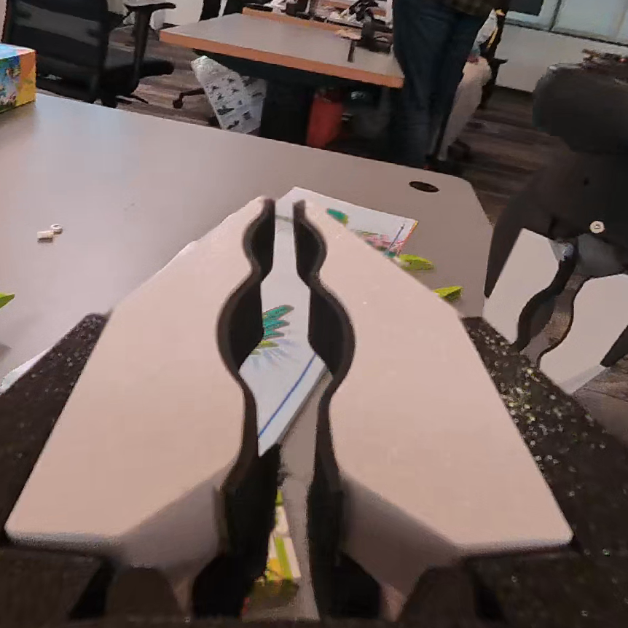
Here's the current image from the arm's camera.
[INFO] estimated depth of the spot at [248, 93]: 283.4 cm
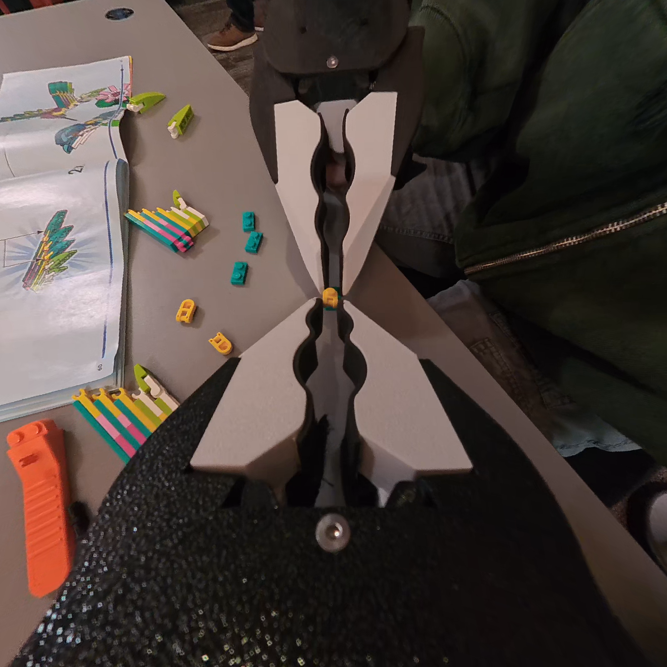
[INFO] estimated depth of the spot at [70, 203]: 20.0 cm
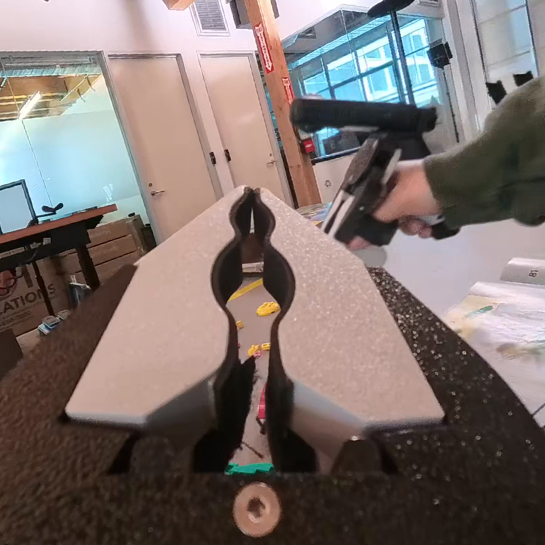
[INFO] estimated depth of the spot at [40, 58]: 343.1 cm
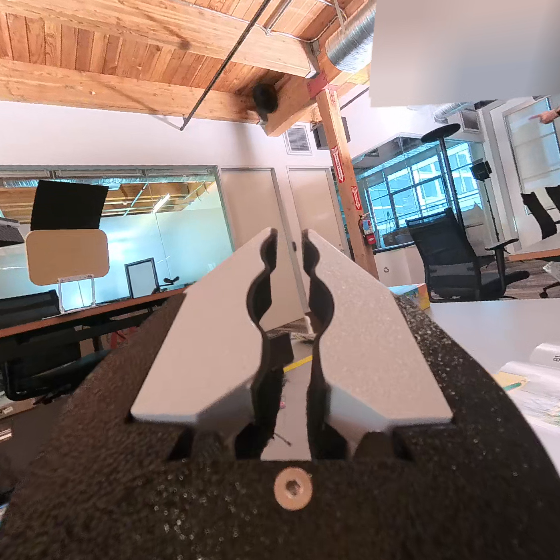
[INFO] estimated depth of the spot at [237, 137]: 462.4 cm
